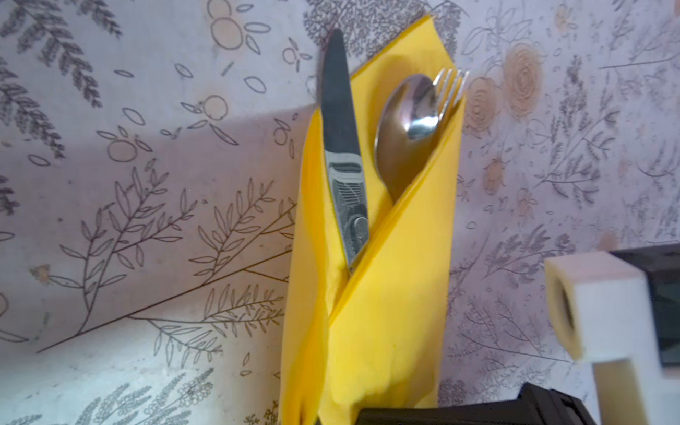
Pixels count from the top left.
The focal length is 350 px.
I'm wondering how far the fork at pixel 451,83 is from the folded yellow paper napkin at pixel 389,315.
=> My estimate is 10.9 cm.
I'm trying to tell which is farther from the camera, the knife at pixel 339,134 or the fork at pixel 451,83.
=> The fork, by depth.
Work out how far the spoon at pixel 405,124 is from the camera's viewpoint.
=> 15.7 cm.
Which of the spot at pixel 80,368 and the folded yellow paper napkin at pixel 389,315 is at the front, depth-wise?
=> The spot at pixel 80,368, I think.
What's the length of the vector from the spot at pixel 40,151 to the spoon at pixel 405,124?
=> Approximately 13.2 cm.
